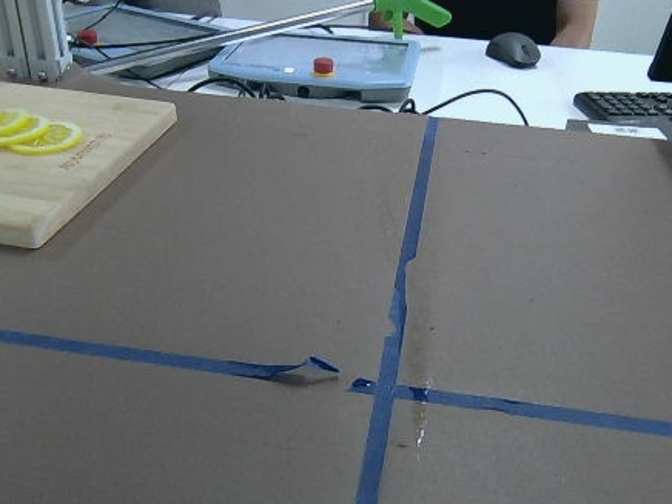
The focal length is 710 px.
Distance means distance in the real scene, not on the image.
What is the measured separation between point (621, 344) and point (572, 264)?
87 millimetres

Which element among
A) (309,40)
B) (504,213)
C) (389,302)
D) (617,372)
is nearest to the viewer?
(617,372)

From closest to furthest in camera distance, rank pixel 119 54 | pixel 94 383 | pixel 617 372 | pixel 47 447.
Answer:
pixel 47 447
pixel 94 383
pixel 617 372
pixel 119 54

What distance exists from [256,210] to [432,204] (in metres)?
0.135

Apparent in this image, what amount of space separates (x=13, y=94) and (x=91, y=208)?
20.9 centimetres

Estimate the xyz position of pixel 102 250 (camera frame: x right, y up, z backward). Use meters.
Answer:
(-0.154, 0.001, -0.473)

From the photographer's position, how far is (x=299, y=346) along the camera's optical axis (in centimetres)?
39.7

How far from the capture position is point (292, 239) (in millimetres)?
497

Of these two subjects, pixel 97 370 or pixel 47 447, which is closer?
pixel 47 447

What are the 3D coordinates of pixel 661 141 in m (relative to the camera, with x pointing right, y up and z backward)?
(0.310, 0.105, -0.679)

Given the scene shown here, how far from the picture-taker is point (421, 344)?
0.402 m

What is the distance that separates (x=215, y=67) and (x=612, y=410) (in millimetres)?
831

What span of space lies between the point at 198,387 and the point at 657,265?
322 mm

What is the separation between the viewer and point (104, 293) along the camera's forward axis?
43.2 cm

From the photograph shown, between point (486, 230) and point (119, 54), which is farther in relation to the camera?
point (119, 54)

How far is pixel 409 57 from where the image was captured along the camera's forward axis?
111.0cm

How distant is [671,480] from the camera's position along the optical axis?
0.325 m

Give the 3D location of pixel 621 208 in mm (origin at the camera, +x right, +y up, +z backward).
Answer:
(224, 34, -557)

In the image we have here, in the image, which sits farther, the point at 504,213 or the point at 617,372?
the point at 504,213

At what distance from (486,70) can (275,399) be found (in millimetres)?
939

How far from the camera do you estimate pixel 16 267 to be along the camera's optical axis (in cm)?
45.2

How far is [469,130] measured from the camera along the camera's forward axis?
2.231 feet

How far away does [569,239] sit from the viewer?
0.514m
